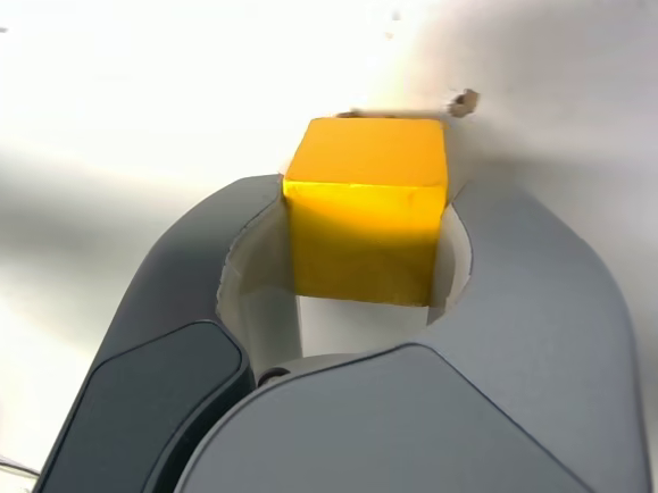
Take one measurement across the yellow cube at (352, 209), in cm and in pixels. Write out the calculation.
Actual size ≈ 3.7 cm
Opposite edges: (286, 209), (446, 209)
Apparent size = 446 − 286 = 160 px
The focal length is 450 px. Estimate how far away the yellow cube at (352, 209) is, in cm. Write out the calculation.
Distance from the camera = focal length × actual size / apparent size = 450 × 3.7 / 160 = 10.4 cm
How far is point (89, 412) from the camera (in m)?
0.064
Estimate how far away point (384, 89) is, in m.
0.154
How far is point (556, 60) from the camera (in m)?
0.136
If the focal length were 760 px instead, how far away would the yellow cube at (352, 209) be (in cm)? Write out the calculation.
Distance from the camera = focal length × actual size / apparent size = 760 × 3.7 / 160 = 17.6 cm
